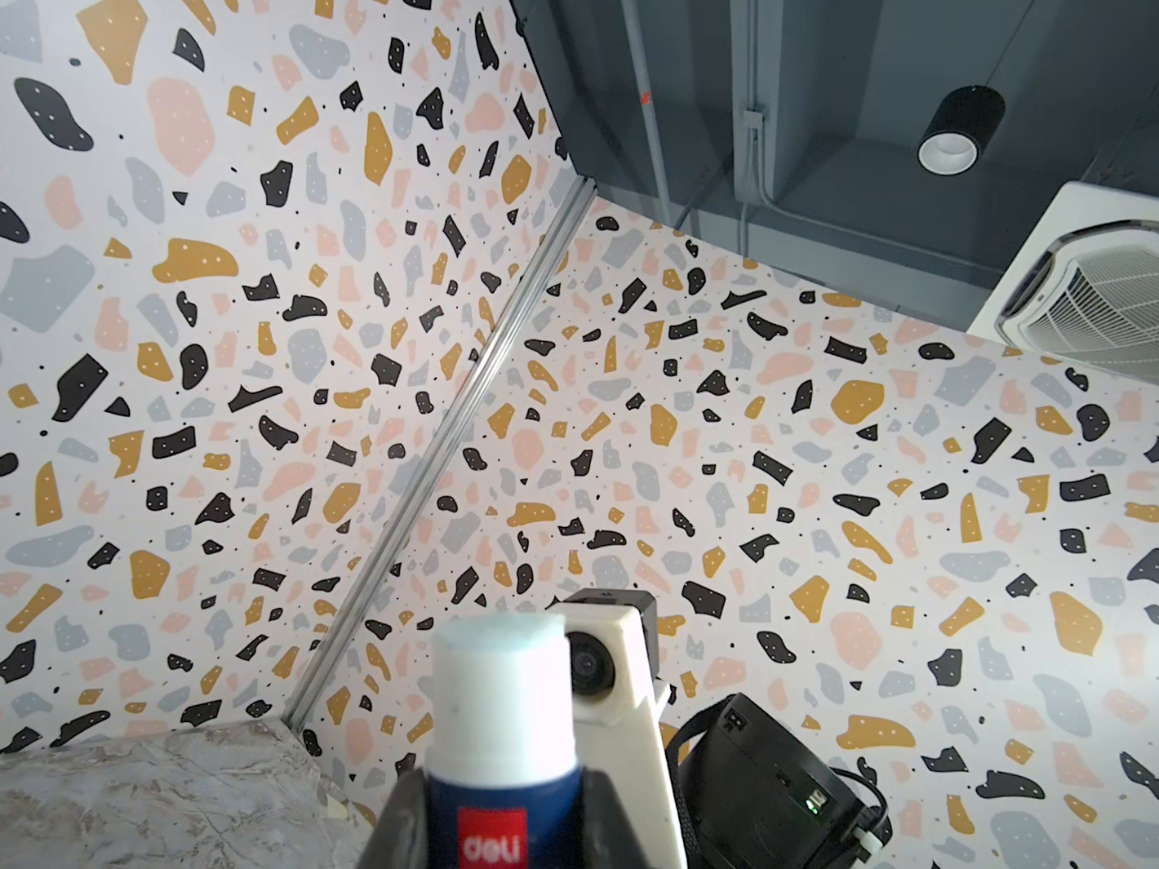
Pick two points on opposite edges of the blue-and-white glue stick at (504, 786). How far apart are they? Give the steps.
Physical span ≈ 2.4 cm
Endpoints: (428, 788), (580, 786)
Span in the image = √((580 − 428)² + (788 − 786)²) = 152 px
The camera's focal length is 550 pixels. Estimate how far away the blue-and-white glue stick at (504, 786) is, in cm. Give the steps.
Distance from the camera = focal length × physical span / span in the image = 550 × 2.4 / 152 = 8.7 cm
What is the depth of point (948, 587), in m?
0.64
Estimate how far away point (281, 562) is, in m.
0.74
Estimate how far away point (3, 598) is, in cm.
49.7
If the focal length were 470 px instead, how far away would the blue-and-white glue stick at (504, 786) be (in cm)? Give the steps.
Distance from the camera = focal length × physical span / span in the image = 470 × 2.4 / 152 = 7.4 cm
